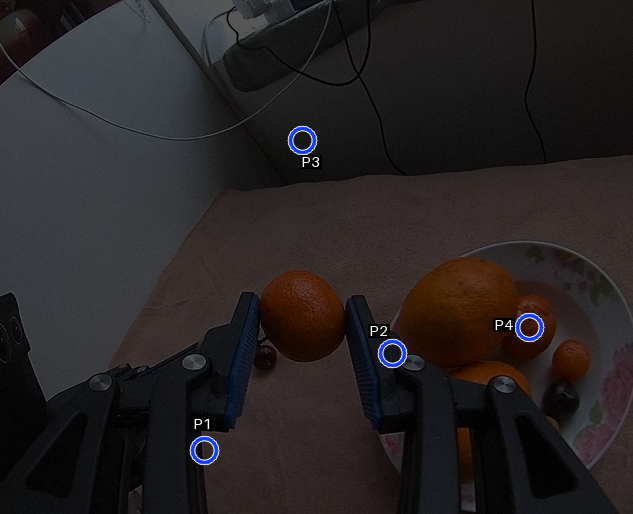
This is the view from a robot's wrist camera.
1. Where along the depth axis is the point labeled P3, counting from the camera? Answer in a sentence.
From the viewpoint of this photo, the point labeled P3 is 53 centimetres away.
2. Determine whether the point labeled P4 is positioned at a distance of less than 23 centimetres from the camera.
yes
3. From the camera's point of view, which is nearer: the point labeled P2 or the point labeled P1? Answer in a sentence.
The point labeled P2 and the point labeled P1 differ in depth, and the closer of them is the point labeled P2.
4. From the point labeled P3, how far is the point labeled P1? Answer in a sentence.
The distance from the point labeled P3 to the point labeled P1 is 49 centimetres.
